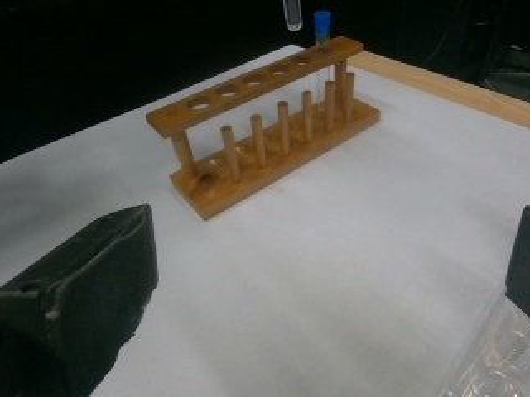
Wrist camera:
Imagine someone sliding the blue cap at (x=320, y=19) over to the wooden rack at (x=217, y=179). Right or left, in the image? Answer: left
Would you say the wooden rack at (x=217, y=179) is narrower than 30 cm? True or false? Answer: true
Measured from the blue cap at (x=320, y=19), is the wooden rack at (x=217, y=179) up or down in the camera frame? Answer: down
